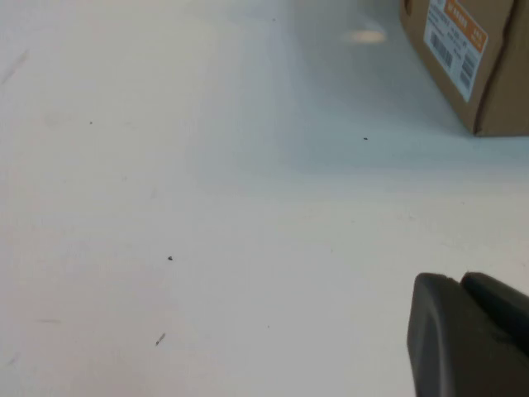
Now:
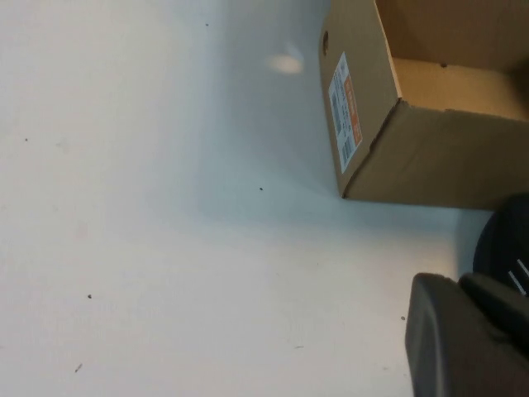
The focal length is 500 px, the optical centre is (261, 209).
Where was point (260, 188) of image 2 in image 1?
[364, 138]
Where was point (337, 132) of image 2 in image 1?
[447, 67]
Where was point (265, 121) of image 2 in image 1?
[355, 81]
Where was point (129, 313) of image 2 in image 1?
[221, 272]
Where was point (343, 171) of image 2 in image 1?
[468, 98]
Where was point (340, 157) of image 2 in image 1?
[459, 87]
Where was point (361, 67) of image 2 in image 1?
out of view
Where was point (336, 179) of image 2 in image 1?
[458, 117]
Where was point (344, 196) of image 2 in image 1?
[475, 130]
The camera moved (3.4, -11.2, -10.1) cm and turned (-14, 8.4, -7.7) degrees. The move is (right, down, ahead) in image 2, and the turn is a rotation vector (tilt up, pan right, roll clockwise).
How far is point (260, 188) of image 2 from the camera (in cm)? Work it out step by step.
Same point in image 1: (364, 138)
Lens distortion: small
With the camera's turn undone = (364, 138) rotated by (14, -8.4, 7.7) degrees = (311, 20)
Parallax in y = 20 - 188 = -168 px
Pixels from centre = 20 - 209 = -189 px
Depth = (focal length · move down - pixels from centre · move ahead) / parallax = (500 · (-11.2) - (-189) · (-10.1)) / (-168) = (-5600 - 1908.9) / (-168) = -7508.9 / (-168) = 44.7 cm
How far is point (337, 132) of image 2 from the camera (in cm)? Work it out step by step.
Same point in image 1: (447, 67)
Lens distortion: small
With the camera's turn undone = (447, 67) rotated by (14, -8.4, 7.7) degrees = (407, -43)
Parallax in y = -43 - 132 = -175 px
Pixels from centre = -43 - 209 = -252 px
Depth = (focal length · move down - pixels from centre · move ahead) / parallax = (500 · (-11.2) - (-252) · (-10.1)) / (-175) = (-5600 - 2545.2) / (-175) = -8145.2 / (-175) = 46.5 cm
